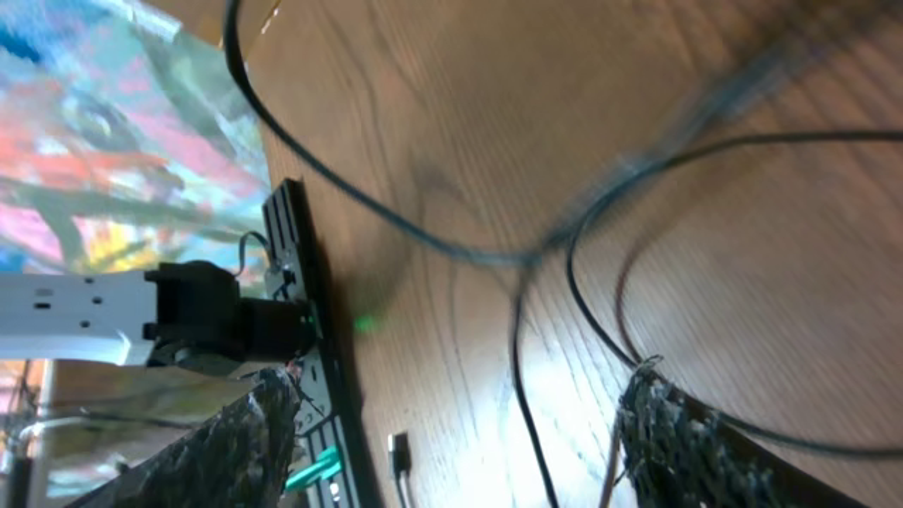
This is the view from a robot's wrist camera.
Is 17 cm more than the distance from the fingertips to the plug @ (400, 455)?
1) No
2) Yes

1

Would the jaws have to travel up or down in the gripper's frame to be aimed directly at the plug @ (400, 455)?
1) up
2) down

2

